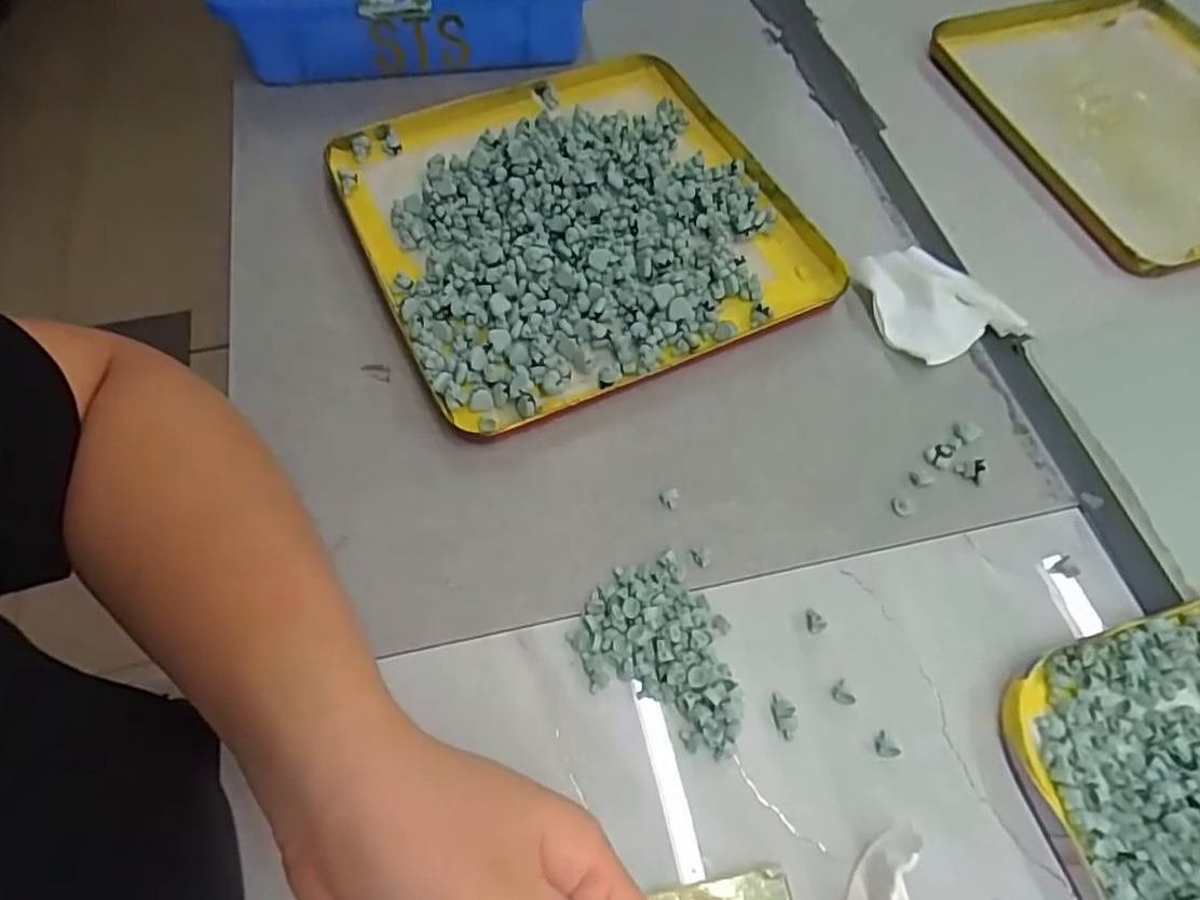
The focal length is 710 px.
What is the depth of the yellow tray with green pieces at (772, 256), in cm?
42.1
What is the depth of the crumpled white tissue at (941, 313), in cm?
39.8
